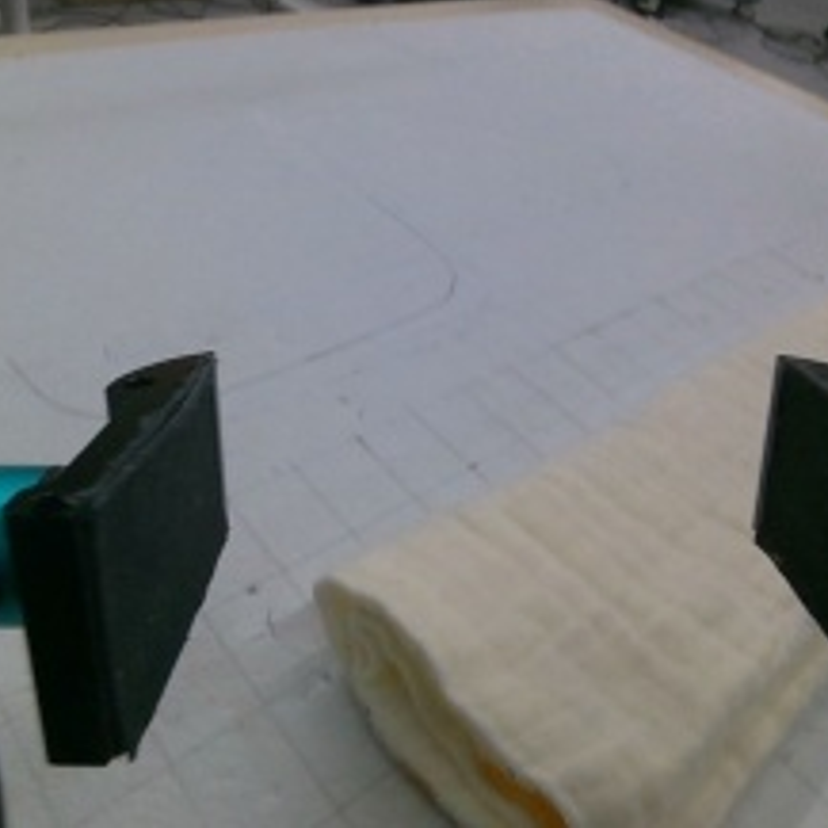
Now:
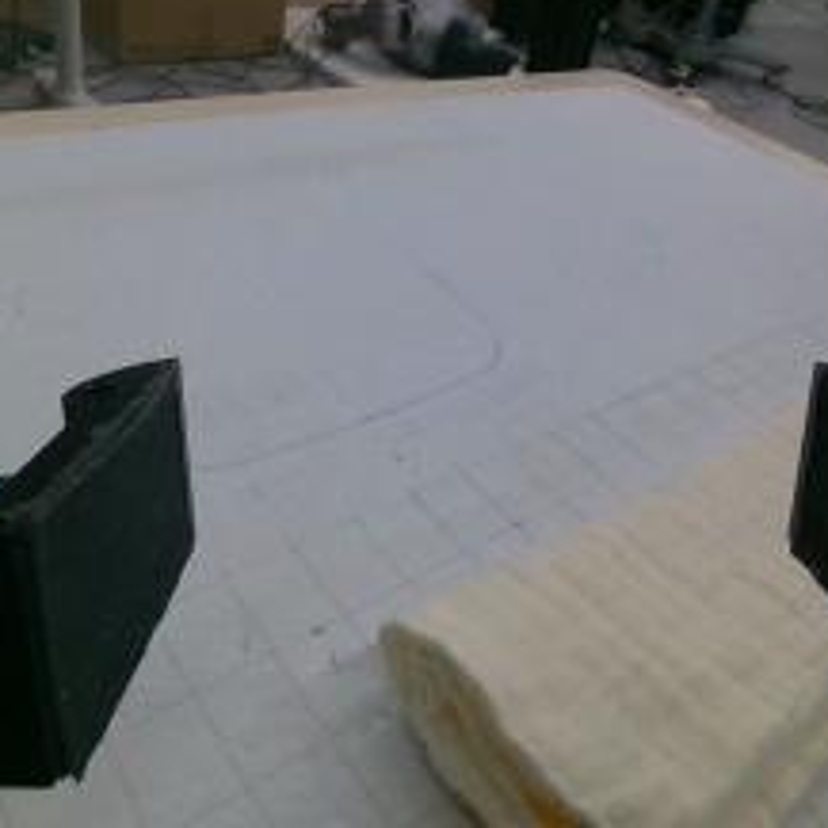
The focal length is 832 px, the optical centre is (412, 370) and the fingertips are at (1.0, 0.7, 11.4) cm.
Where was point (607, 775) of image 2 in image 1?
[564, 740]
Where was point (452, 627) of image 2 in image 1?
[392, 583]
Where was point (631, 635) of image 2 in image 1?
[591, 583]
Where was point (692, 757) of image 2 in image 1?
[658, 714]
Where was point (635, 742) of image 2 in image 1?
[595, 701]
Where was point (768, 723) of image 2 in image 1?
[741, 672]
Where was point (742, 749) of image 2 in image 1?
[712, 702]
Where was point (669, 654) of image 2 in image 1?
[633, 602]
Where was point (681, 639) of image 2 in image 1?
[646, 585]
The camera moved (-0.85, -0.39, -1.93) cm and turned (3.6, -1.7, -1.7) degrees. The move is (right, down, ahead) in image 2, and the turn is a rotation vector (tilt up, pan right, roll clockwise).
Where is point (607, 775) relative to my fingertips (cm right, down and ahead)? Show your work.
Match in image 1: (564, 740)
Lens distortion: small
Without the rotation = (564, 740) rotated by (-3.6, 1.7, 1.7) degrees = (583, 812)
Shift in y = 812 - 775 = 37 px
Pixels from centre = 812 - 370 = 442 px
Depth = (focal length * move down - pixels from centre * move ahead) / shift = (832 * (-0.39) - 442 * (-1.93)) / 37 = (-324.48 - (-853.06)) / 37 = 528.58 / 37 = 14.3 cm
Right of the camera = (x - centre x) * depth / focal length = (607 - 412) * 14.3 / 832 = 3.4 cm
Down from the camera = (y - centre y) * depth / focal length = (775 - 370) * 14.3 / 832 = 7.0 cm
Offset = (right, down, depth) - fingertips = (3.4, 7.0, 14.3) - (1.0, 0.7, 11.4) = (2.4, 6.3, 2.9) cm
Would the fingertips close on that exact spot? no
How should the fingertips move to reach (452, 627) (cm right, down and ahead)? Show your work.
Match in image 1: (392, 583)
Lens distortion: small
Without the rotation = (392, 583) rotated by (-3.6, 1.7, 1.7) degrees = (409, 639)
Shift in x = 409 - 452 = -43 px
Pixels from centre = 409 - 412 = -3 px
Depth = (focal length * move right - pixels from centre * move ahead) / shift = (832 * (-0.85) - (-3) * (-1.93)) / (-43) = (-707.2 - 5.79) / (-43) = -712.99 / (-43) = 16.6 cm
Right of the camera = (x - centre x) * depth / focal length = (452 - 412) * 16.6 / 832 = 0.8 cm
Down from the camera = (y - centre y) * depth / focal length = (627 - 370) * 16.6 / 832 = 5.1 cm
Offset = (right, down, depth) - fingertips = (0.8, 5.1, 16.6) - (1.0, 0.7, 11.4) = (-0.2, 4.4, 5.2) cm
Would the fingertips close on that exact spot? no
